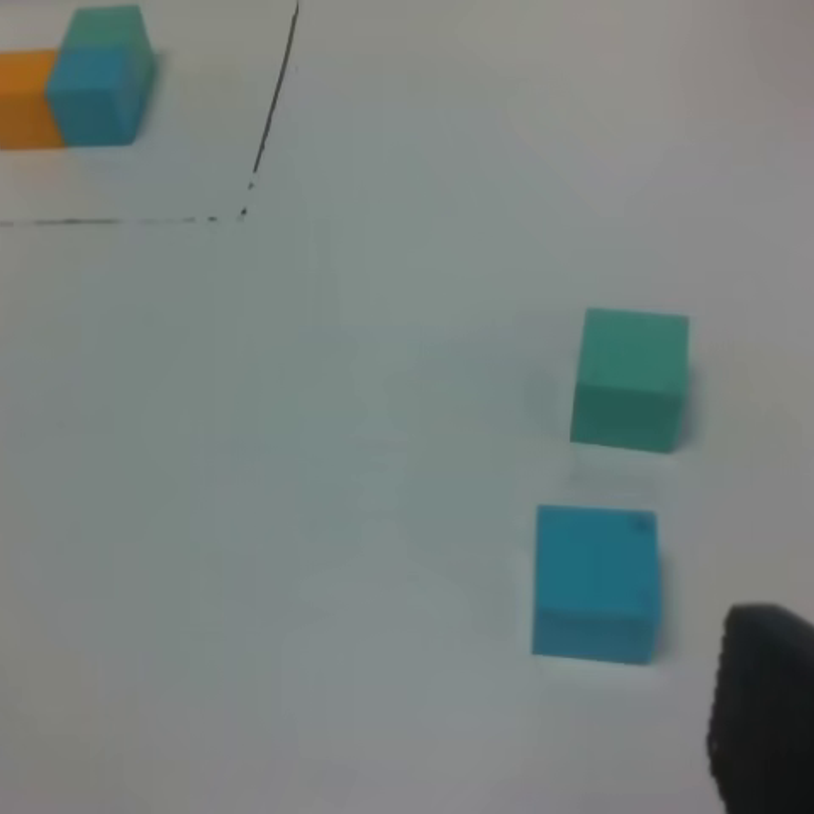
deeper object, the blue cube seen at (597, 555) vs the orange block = orange block
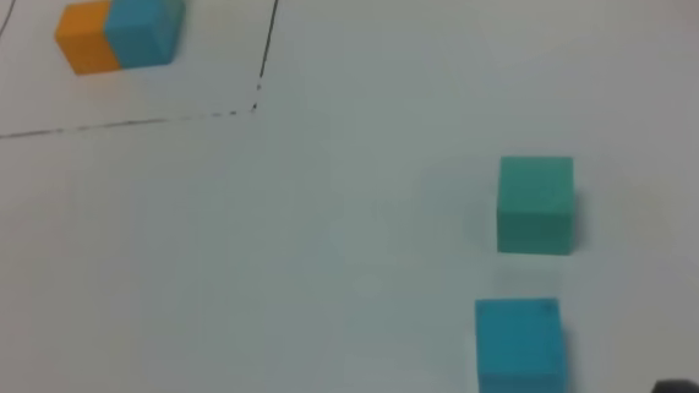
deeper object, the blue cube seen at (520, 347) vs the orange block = orange block
